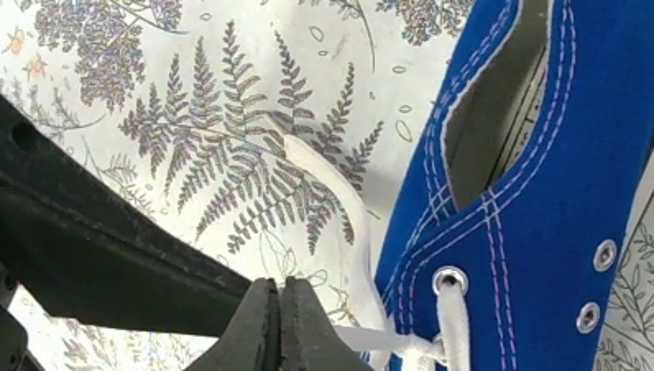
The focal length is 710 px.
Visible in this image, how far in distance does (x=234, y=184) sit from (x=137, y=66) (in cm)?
9.4

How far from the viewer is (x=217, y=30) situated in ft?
1.08

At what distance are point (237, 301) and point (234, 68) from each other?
0.17m

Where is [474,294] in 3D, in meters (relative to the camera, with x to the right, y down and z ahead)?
(0.038, 0.028, 0.186)

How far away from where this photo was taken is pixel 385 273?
0.707 ft

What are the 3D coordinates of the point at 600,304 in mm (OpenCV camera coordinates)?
(71, 31, 189)

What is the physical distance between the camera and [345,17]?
28.9 cm

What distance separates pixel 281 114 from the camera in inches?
12.02

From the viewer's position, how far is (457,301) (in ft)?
0.61

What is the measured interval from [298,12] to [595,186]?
165 millimetres

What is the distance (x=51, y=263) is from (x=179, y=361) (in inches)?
6.88

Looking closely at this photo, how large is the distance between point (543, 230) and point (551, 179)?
0.01 meters

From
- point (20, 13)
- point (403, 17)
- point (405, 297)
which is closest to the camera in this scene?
point (405, 297)

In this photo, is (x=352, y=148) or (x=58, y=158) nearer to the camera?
(x=58, y=158)

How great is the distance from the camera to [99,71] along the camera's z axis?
0.38 m

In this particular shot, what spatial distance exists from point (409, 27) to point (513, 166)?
107 mm

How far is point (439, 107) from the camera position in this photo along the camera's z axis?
0.20m

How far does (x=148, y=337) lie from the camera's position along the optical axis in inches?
13.64

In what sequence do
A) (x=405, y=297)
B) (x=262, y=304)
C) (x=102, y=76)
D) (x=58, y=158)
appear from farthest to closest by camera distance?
(x=102, y=76) > (x=405, y=297) > (x=58, y=158) > (x=262, y=304)

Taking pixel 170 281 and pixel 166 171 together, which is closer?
pixel 170 281

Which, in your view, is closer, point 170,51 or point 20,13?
point 170,51

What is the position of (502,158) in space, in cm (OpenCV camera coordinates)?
(4.8, -0.7, 20.0)

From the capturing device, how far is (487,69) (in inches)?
7.47
